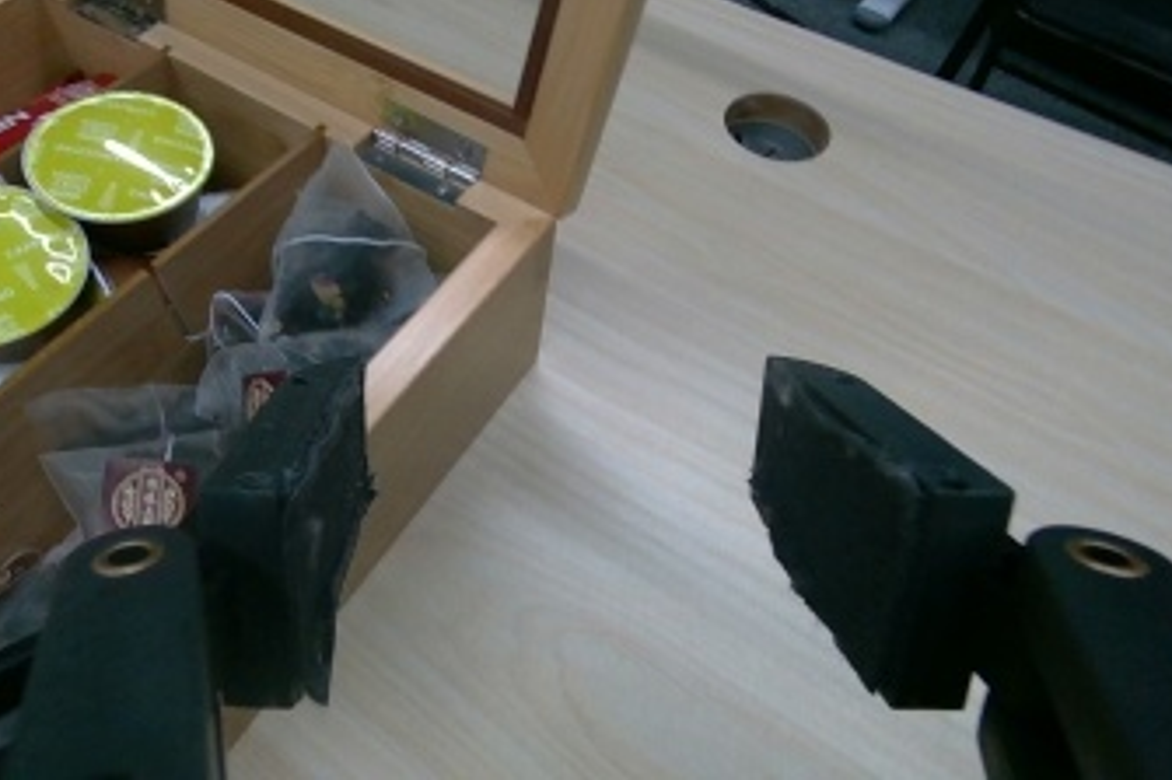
how wide would u say the silver hinge at (x=411, y=148) is about 0.8 in
Checking: how far is the silver hinge at (x=411, y=148) from my camera right now? about 9.2 in
